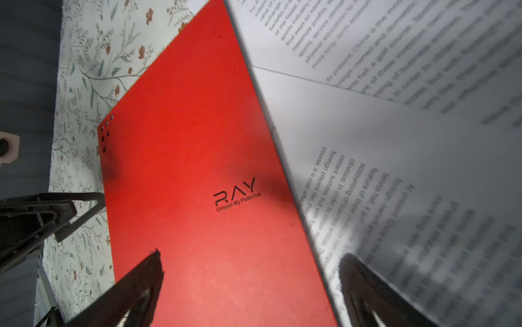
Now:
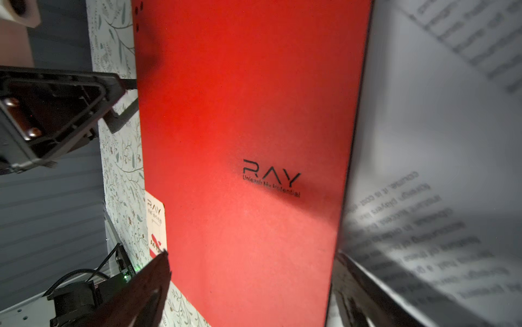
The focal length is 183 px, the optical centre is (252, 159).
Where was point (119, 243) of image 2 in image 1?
[54, 306]
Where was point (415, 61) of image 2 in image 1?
[315, 139]
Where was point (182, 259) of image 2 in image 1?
hidden
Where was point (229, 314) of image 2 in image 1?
out of view
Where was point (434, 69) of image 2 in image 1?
[325, 145]
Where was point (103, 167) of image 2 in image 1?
hidden
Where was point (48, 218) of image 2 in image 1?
out of view
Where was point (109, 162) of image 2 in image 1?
hidden
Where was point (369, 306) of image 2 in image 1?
on the gripper
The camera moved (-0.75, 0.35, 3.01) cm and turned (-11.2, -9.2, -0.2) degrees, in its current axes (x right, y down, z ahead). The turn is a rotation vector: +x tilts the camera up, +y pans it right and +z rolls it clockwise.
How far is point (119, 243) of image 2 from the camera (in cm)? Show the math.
In image 1: (54, 306)
Lens distortion: small, but non-square pixels can throw off triangulation
Depth by eye ≈ 51.8 cm
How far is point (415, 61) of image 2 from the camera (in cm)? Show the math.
In image 1: (315, 139)
Lens distortion: small, but non-square pixels can throw off triangulation
Depth by eye ≈ 7.1 cm
